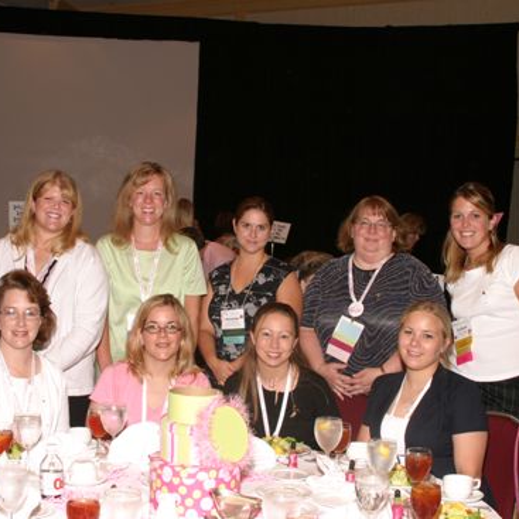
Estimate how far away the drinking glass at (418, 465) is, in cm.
259.6
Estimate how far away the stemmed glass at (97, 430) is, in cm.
294.5
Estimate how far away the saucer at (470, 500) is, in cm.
259.8
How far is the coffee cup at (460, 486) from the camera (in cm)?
257.8
